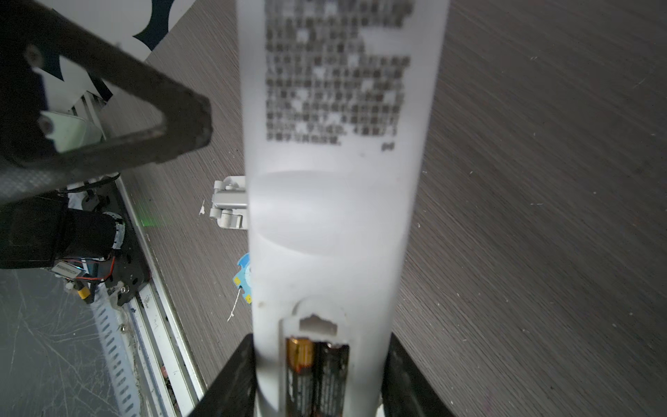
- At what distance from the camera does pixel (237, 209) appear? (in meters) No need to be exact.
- Approx. 0.30 m
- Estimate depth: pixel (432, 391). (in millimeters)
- Approx. 62 mm
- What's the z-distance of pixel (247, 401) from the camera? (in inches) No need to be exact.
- Approx. 3 in
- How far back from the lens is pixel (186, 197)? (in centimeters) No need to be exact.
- Approx. 35 cm
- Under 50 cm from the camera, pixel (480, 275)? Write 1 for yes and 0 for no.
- 1
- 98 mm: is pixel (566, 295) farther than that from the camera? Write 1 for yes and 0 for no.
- 1
